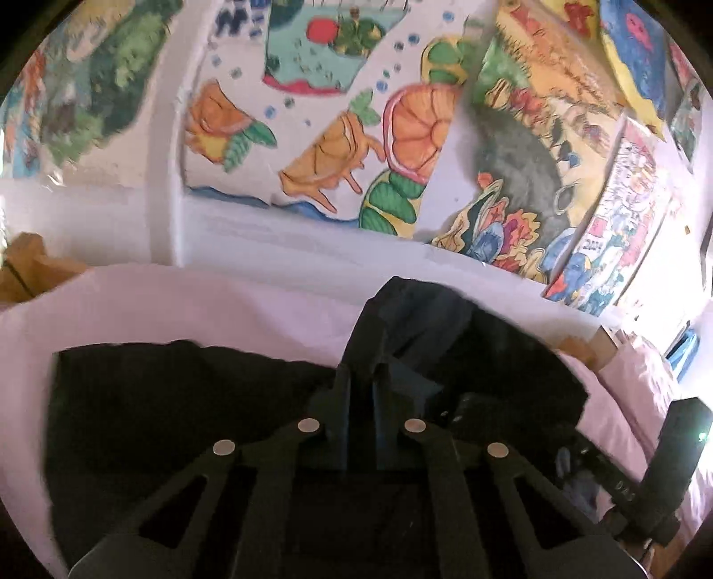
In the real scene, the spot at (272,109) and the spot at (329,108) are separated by 5.2 cm, point to point.
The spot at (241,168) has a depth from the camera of 22.8 cm.
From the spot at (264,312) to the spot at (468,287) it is 27.8 cm.
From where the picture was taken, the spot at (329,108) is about 20.5 cm away.
